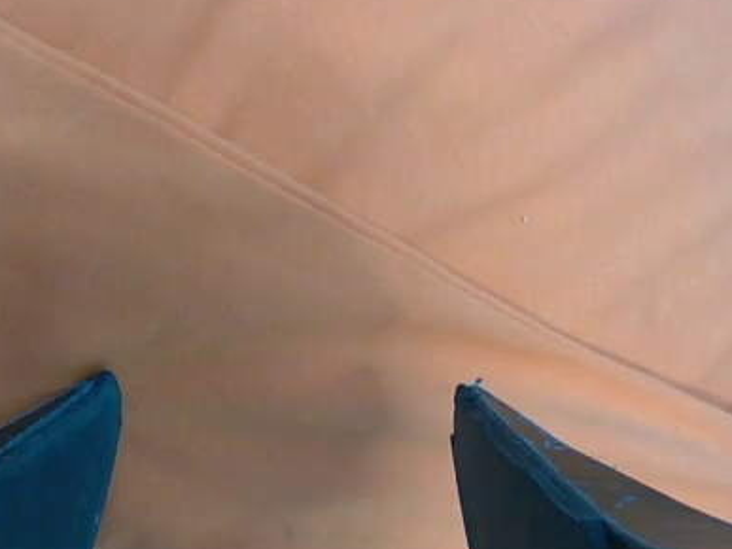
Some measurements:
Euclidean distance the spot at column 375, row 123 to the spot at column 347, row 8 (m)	0.027
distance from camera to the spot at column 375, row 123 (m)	0.184
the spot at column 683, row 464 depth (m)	0.282
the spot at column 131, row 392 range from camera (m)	0.152
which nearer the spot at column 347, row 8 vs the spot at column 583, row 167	spot at column 347, row 8
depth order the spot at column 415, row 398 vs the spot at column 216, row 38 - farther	spot at column 415, row 398
